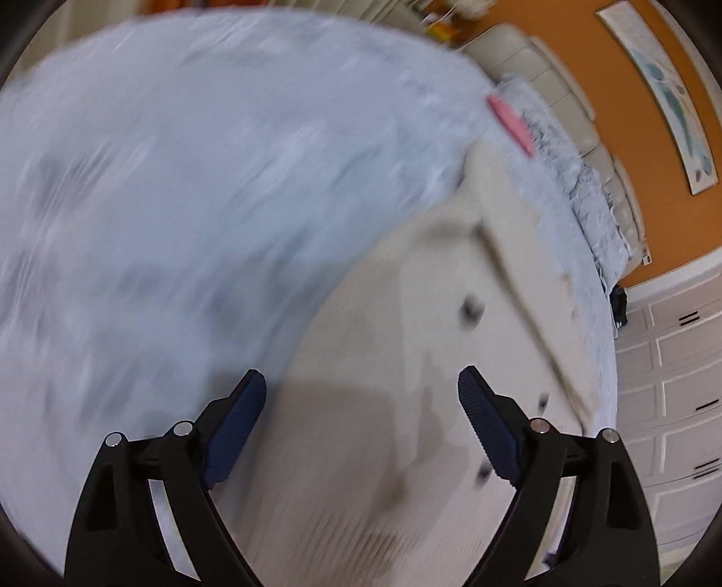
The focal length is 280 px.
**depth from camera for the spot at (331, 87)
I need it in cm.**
That's 20.3 centimetres.

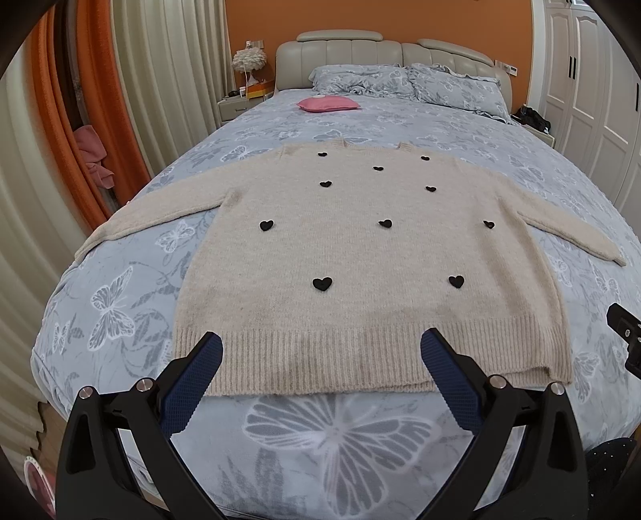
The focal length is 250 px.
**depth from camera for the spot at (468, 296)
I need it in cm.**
That's 23.3 centimetres.

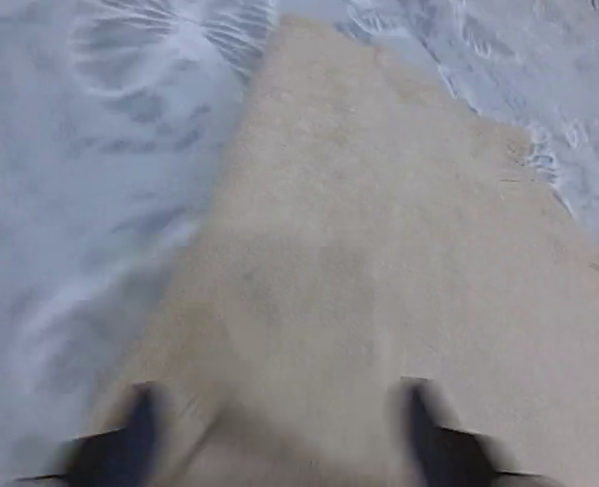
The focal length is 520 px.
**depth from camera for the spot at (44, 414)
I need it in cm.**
That's 14.0 centimetres.

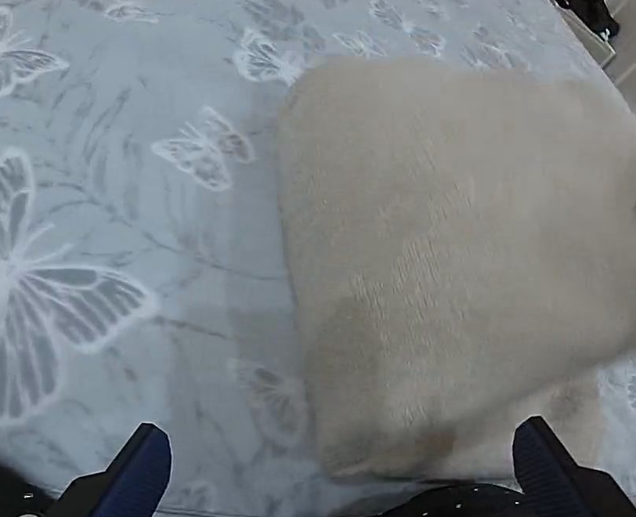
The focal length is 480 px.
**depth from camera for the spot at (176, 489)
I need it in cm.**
That's 21.2 centimetres.

